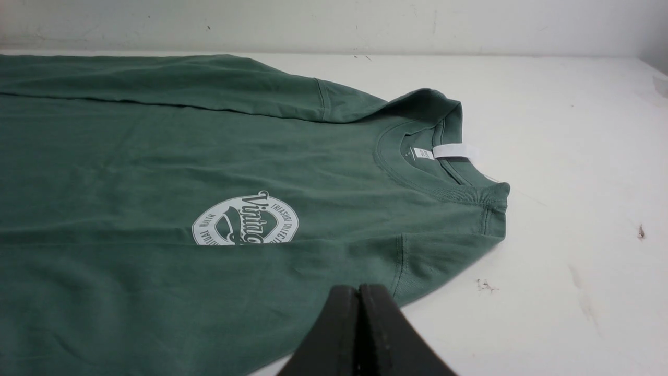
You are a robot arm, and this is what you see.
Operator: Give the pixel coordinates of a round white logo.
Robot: (246, 220)
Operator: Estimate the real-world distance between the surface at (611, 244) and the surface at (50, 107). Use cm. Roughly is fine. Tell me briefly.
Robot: About 60 centimeters apart.
